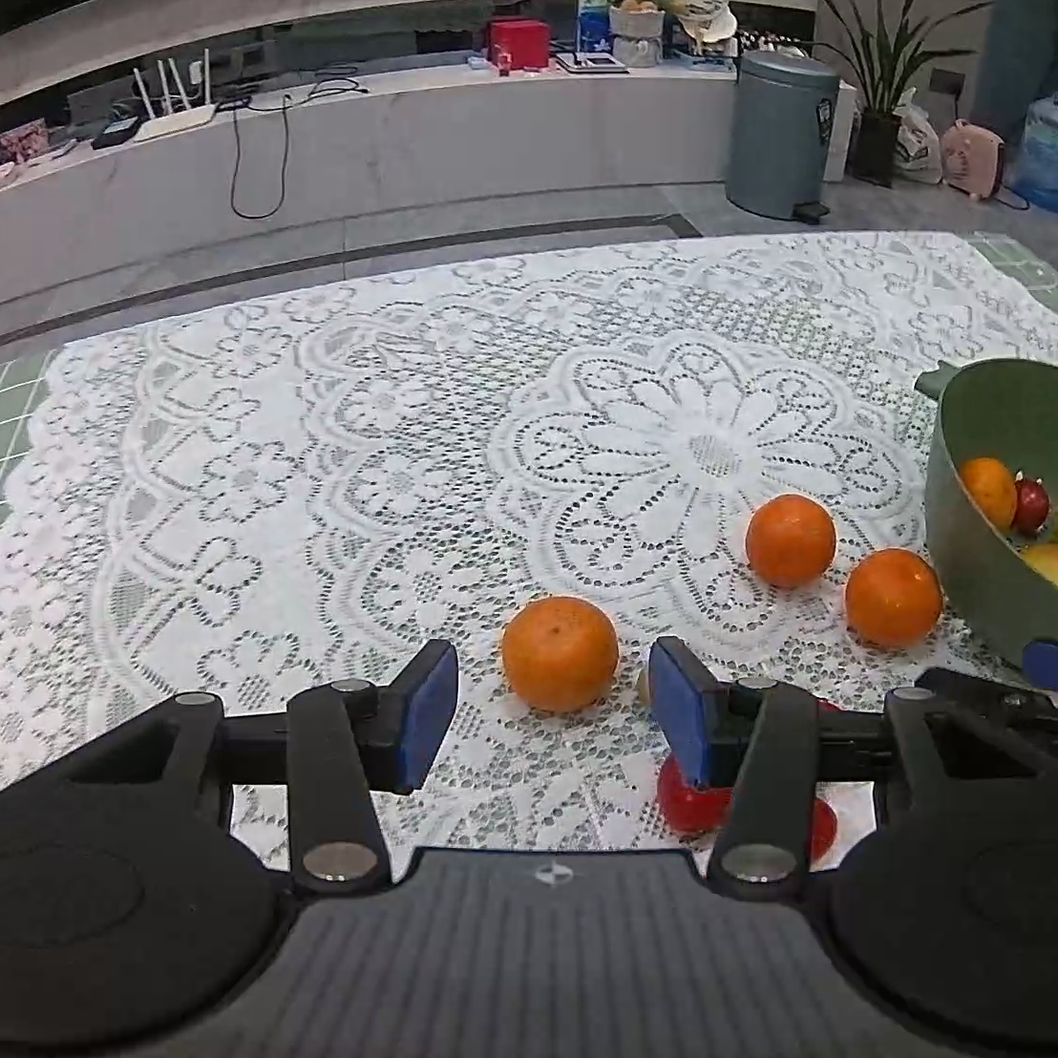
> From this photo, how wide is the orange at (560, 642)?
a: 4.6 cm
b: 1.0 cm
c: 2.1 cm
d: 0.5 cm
a
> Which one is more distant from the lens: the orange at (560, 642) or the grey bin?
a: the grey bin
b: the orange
a
